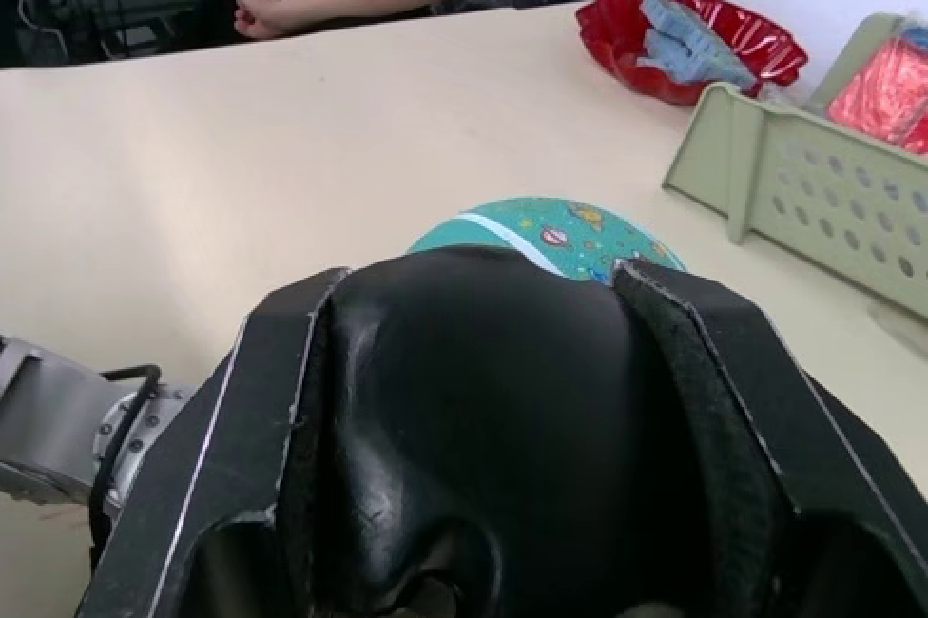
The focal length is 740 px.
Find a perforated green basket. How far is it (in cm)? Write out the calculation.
Position in the image: (919, 232)
Opposite edges: (841, 273), (894, 149)
Apparent size = √((894 − 841)² + (273 − 149)²) = 135 px
Real size ≈ 9.9 cm
Distance = focal length × real size ÷ apparent size = 740 × 9.9 ÷ 135 = 54.3 cm
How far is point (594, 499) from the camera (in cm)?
6.6
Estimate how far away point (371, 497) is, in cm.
6.5
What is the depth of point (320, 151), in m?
0.651
